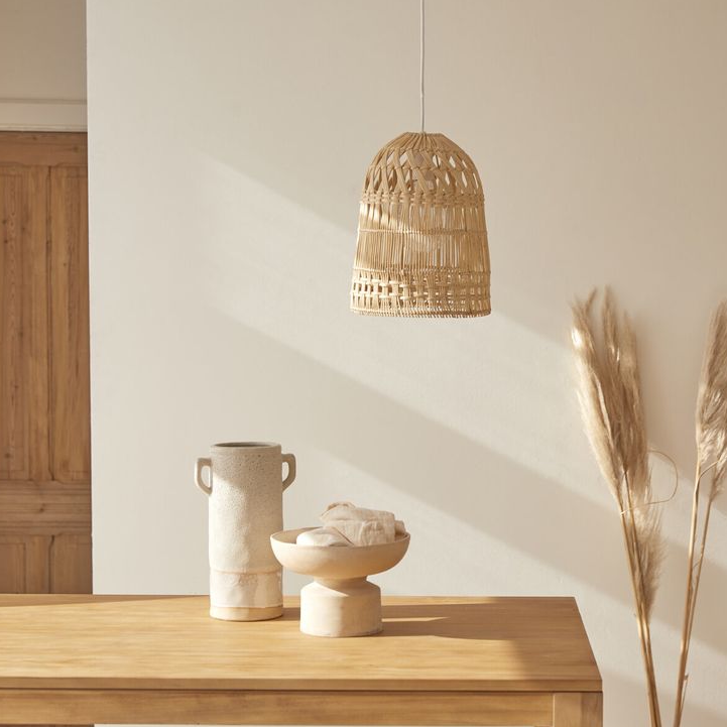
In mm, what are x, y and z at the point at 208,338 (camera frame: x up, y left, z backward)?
(89, 546, -3863)

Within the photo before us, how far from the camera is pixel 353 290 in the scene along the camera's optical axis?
2.32 metres

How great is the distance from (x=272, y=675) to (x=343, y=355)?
6.00ft

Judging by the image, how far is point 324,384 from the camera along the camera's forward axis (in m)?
3.86

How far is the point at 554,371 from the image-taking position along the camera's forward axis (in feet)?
12.6

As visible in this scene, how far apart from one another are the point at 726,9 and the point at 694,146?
0.48 meters

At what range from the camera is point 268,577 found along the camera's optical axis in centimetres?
250

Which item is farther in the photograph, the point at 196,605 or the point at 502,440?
the point at 502,440

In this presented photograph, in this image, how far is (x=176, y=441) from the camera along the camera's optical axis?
387 centimetres

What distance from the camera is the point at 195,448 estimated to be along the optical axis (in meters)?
3.88

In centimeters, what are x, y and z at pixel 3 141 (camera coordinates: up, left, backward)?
(91, 147, -450)

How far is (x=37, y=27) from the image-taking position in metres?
4.46

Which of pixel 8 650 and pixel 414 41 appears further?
pixel 414 41

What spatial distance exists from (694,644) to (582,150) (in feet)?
5.76

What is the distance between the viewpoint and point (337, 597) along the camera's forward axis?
7.78 feet

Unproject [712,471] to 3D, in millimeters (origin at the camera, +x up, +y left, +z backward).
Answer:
(-369, -1192, -3755)

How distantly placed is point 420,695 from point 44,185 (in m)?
3.09

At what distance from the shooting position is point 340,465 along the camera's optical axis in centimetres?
387

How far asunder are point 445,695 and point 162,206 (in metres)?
2.26

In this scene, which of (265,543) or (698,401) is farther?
(698,401)

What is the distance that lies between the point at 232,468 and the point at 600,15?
2210mm
